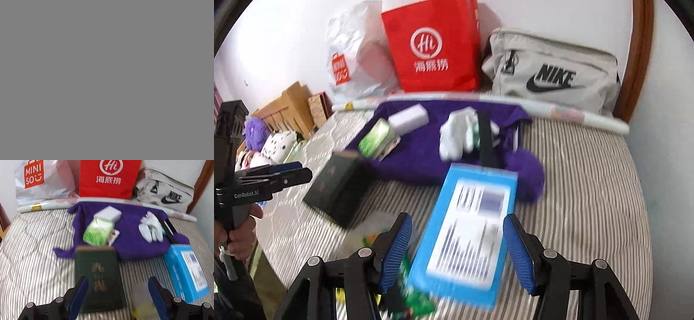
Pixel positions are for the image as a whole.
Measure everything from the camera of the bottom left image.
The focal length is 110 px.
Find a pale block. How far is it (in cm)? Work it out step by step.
Position in the image: (109, 214)
Edges: (98, 211), (121, 216)
Size in pixels = √((121 − 98)² + (216 − 211)²) = 24 px
Actual size ≈ 7.3 cm
Depth = focal length × actual size ÷ size in pixels = 110 × 7.3 ÷ 24 = 33.5 cm
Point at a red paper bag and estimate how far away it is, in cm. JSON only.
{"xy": [111, 165], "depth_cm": 31.1}
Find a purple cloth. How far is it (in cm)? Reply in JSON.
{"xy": [129, 244], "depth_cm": 30.0}
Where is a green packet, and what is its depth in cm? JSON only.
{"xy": [98, 231], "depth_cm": 26.1}
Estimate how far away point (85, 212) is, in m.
0.330
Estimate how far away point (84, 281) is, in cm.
10.3
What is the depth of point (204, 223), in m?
0.561
